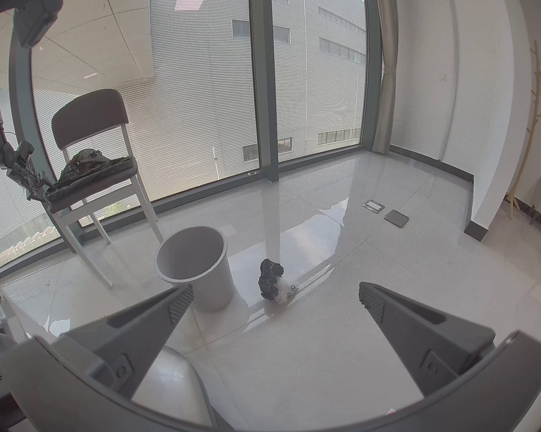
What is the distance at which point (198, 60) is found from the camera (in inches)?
30.37

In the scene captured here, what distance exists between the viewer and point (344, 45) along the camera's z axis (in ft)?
3.850

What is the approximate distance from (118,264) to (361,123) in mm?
2679

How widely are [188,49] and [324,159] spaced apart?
4.849 feet

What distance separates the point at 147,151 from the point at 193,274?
81.6 cm

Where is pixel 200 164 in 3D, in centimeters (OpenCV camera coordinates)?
(-49.4, -35.4, 113.0)

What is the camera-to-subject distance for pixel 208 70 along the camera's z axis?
83.9 cm

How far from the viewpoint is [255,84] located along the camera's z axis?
1.009 m

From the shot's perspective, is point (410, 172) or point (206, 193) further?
point (410, 172)

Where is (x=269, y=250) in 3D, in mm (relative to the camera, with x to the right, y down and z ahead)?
(-5, 158, 789)

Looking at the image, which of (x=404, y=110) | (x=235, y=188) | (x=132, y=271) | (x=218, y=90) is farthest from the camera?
(x=404, y=110)

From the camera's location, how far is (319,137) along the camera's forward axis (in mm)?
1588

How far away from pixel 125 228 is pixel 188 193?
1.576ft

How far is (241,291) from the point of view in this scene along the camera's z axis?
2.072ft

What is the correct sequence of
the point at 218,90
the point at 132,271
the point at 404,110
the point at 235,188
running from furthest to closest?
the point at 404,110 > the point at 235,188 > the point at 218,90 > the point at 132,271

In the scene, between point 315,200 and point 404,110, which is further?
point 404,110

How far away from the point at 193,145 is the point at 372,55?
7.215 feet

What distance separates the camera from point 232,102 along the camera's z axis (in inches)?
40.38

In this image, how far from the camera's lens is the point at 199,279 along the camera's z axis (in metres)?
0.414

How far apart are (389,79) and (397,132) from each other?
0.712 m

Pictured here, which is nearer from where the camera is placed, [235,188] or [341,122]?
[235,188]

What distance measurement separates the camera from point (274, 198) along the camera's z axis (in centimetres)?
114.5

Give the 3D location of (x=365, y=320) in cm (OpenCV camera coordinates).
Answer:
(32.0, 36.2, 50.1)
